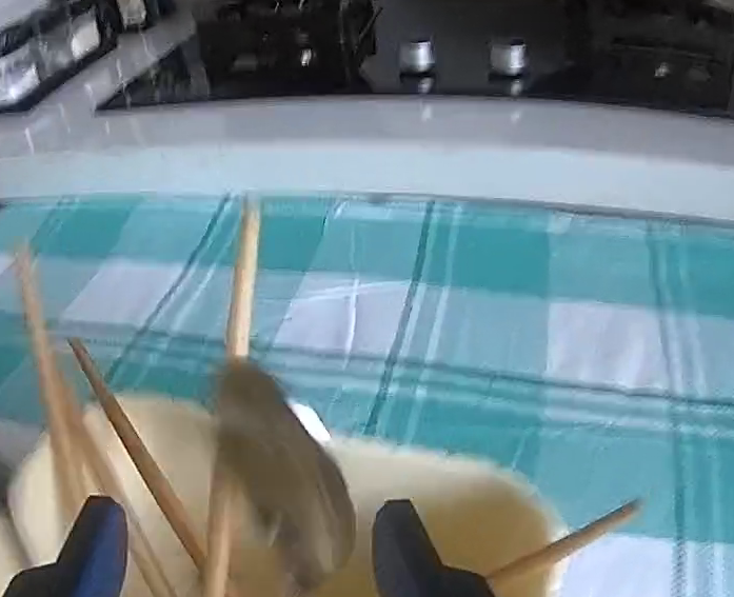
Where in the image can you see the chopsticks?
(47, 350)

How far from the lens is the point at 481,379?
0.373m

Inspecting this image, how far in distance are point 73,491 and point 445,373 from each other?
24.1cm

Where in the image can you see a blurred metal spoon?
[284, 465]

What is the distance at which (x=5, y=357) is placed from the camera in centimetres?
41.7

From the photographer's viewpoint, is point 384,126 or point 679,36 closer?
point 384,126

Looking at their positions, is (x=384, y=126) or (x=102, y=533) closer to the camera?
(x=102, y=533)

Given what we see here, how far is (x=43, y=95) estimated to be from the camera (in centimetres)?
71.8

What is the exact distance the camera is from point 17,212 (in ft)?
1.919

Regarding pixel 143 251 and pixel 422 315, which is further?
pixel 143 251

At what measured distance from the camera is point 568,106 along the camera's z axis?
53.9 centimetres

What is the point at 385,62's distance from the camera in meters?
0.654

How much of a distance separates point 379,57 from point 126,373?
0.447 m

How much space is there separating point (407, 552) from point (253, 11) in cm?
73.2

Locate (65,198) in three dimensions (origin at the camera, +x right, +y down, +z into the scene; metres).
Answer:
(-0.294, -0.103, 0.587)

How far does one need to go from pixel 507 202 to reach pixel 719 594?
336 millimetres

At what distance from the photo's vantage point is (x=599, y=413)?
0.347 metres

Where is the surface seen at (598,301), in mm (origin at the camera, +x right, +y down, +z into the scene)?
(157, 0, 419)

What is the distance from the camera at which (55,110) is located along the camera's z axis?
66.8 cm
